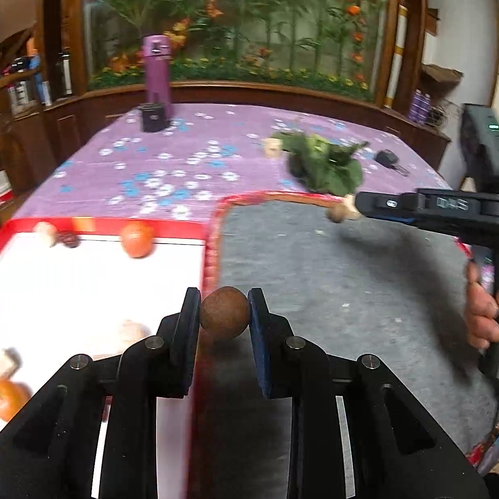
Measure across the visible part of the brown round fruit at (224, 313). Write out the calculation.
Real size ≈ 2.6 cm
Edges: (224, 286), (224, 340)
Size in pixels = 340 − 286 = 54 px
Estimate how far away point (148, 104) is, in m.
0.491
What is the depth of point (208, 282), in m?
0.216
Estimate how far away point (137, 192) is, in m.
0.332
